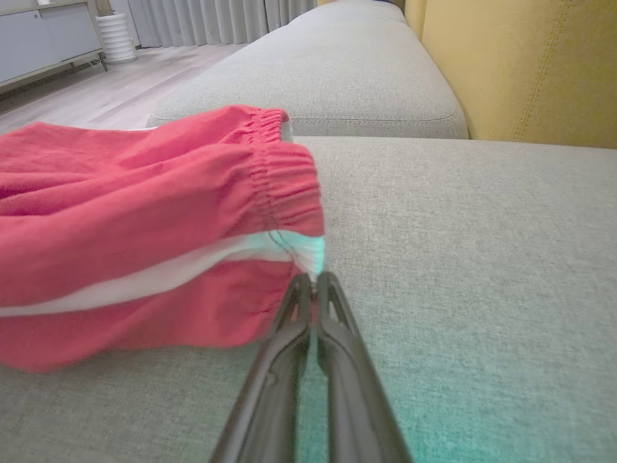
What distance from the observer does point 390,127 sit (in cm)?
48.6

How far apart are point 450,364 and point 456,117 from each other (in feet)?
1.57

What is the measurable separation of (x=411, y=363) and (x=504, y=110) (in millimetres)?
450

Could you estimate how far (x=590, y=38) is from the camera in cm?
33.8

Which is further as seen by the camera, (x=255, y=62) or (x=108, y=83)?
(x=108, y=83)

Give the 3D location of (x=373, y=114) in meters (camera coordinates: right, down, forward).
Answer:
(0.097, -0.176, 0.492)

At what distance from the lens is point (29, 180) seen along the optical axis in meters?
0.16

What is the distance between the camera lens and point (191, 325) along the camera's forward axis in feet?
0.39

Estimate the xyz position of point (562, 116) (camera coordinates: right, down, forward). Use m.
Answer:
(0.309, -0.141, 0.387)

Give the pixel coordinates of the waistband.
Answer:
(278,174)

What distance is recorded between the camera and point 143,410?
11.2cm

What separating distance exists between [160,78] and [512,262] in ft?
8.87

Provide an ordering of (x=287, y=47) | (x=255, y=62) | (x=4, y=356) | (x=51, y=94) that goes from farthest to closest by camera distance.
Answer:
1. (x=51, y=94)
2. (x=287, y=47)
3. (x=255, y=62)
4. (x=4, y=356)

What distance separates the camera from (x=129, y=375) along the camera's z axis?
0.12 meters

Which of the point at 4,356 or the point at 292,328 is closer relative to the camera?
the point at 292,328

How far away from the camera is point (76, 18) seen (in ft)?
7.90

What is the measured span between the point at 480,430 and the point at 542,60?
1.450 ft

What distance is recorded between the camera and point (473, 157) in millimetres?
267
